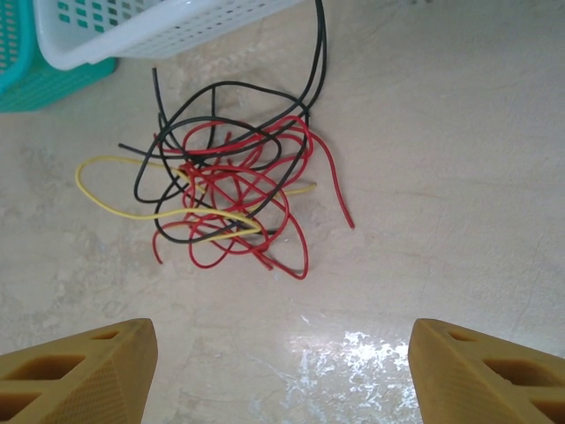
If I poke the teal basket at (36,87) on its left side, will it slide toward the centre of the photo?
yes
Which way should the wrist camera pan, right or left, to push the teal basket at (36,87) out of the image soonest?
right
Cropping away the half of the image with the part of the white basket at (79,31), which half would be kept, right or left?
right
